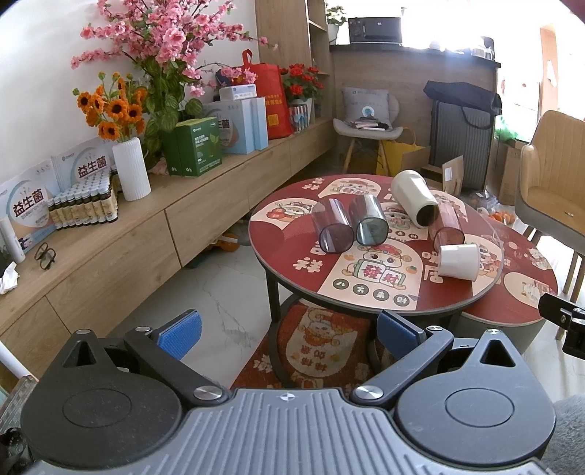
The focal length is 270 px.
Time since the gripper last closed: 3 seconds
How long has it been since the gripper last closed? It has been 3 seconds since the gripper last closed.
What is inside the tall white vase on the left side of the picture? Orange flowers are in the vase.
I'm checking: the round table at (365,310) further than 200 millimetres from the camera? Yes or no? yes
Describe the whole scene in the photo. A dark gripper with blue pads reaches into a bright room with a round, red-patterned table holding several cups and white items. A long wooden cabinet along the left carries flowers, boxes and a row of small bottles. Chairs, cardboard boxes and a dark suitcase-like item can be seen toward the back and right.
